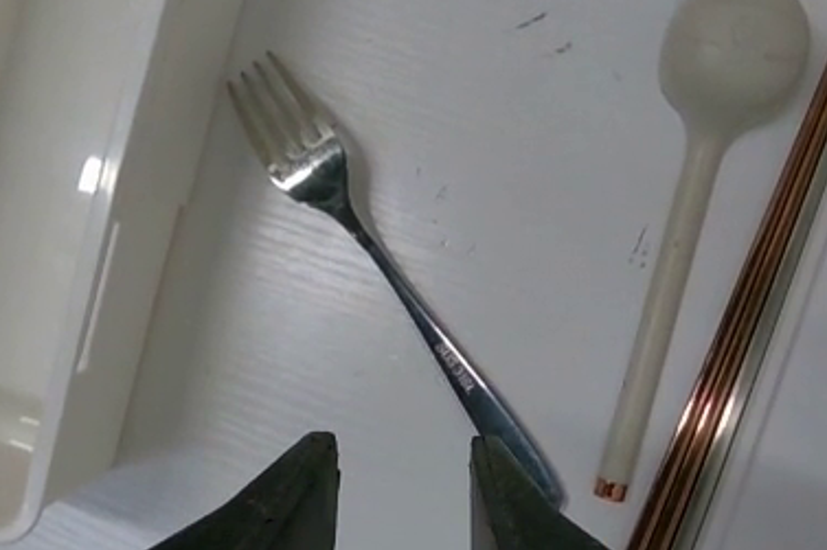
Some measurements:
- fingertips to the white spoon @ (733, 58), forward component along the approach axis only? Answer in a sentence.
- The forward distance from the fingertips along the gripper's axis to the white spoon @ (733, 58) is 15.8 cm.
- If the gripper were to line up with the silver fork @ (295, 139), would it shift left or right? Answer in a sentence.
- With respect to the fingers, the silver fork @ (295, 139) is located on the left.
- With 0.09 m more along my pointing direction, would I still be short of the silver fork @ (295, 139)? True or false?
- True.
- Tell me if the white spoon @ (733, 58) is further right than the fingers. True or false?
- True.
